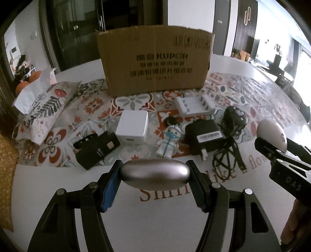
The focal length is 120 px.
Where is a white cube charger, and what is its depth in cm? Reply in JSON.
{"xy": [132, 126], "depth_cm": 17.5}
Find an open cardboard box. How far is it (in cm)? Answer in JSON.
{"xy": [155, 62], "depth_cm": 19.8}
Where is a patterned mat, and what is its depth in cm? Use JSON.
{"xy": [136, 101], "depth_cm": 24.6}
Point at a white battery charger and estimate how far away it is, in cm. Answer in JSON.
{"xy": [194, 106], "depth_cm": 22.1}
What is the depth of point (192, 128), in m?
0.165
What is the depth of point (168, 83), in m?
0.243
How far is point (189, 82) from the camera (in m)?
0.246
